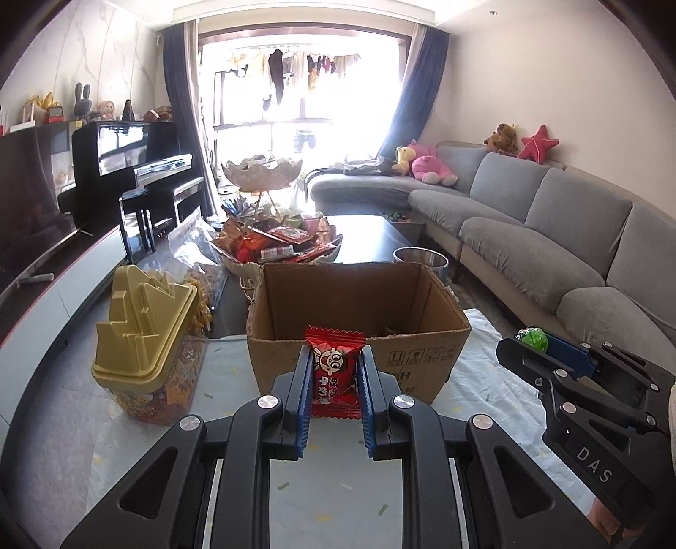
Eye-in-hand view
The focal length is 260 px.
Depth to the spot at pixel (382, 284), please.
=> about 0.38 m
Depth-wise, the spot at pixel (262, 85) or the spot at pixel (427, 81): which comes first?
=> the spot at pixel (427, 81)
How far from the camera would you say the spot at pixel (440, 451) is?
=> about 0.06 m
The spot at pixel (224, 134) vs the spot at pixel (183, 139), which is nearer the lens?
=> the spot at pixel (183, 139)
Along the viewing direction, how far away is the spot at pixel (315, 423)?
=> about 0.31 m
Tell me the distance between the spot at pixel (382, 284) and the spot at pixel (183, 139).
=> about 2.66 m
